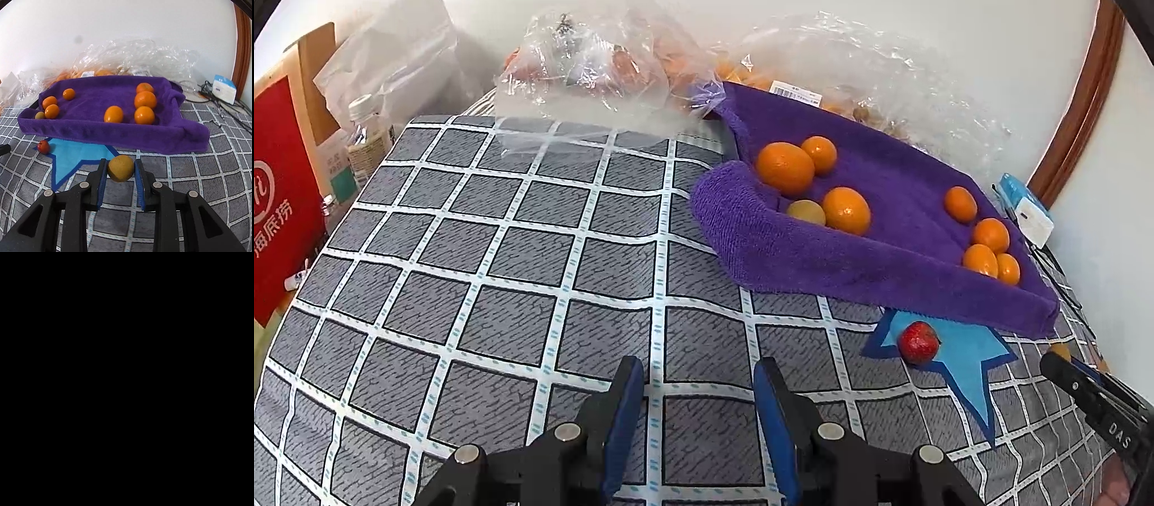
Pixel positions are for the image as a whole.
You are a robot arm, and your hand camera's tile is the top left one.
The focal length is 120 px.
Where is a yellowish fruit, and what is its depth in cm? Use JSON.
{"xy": [120, 168], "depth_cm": 10.5}
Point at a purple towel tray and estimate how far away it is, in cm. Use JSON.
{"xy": [99, 134], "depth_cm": 16.8}
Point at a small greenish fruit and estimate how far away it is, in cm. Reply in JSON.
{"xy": [39, 115], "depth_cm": 21.9}
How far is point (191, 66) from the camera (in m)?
0.30
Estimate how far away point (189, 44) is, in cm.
30.8
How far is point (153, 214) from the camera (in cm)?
10.4
